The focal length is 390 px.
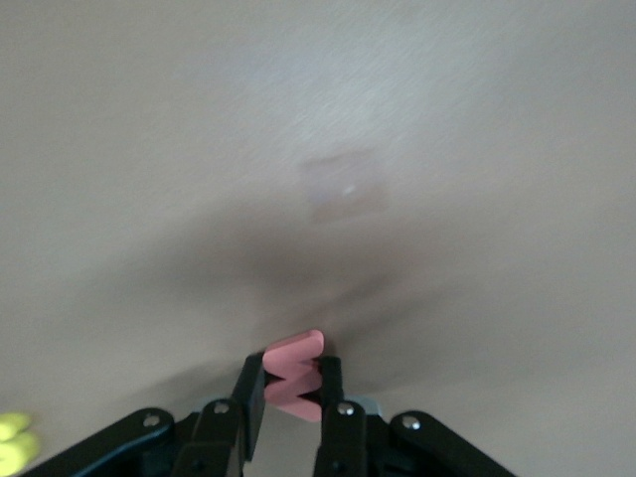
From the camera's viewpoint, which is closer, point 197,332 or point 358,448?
point 358,448

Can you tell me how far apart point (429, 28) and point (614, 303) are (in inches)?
5.05

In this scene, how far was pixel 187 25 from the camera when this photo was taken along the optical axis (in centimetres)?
14.3

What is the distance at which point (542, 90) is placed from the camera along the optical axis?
0.460 ft

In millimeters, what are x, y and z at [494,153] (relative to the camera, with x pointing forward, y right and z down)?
(144, 65, -33)

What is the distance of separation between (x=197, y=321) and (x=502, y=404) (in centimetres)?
13.2

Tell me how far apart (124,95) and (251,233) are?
0.072m

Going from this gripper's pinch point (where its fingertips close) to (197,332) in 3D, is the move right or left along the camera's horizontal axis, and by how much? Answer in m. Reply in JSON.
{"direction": "left", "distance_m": 0.041}

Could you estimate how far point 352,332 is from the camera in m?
0.157

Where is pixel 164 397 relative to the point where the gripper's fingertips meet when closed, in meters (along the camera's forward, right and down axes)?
(0.001, -0.057, 0.008)

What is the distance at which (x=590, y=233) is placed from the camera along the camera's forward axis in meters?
0.147

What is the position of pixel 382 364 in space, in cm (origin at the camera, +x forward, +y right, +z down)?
(15.8, 2.5, 5.1)

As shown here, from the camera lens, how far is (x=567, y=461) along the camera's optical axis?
16.1 centimetres

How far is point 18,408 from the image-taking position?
0.554ft

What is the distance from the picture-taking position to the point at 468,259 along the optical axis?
15.1 centimetres

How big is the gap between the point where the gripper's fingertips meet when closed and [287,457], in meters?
0.036

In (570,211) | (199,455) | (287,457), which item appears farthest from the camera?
(287,457)

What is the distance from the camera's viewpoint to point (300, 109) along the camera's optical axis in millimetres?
145

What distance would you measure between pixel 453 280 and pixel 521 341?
3.8 cm

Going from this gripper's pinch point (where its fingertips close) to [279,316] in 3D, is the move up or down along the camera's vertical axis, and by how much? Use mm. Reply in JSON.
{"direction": "up", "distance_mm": 29}

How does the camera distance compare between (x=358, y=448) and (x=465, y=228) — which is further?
(x=465, y=228)

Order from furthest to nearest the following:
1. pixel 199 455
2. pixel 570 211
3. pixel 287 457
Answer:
pixel 287 457 → pixel 570 211 → pixel 199 455

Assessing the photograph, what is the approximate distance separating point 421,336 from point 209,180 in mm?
105

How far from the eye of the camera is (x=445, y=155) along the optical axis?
14.5 cm

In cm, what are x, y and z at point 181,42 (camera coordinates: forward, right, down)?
(14.3, -5.2, -7.4)

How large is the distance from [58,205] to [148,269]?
45mm
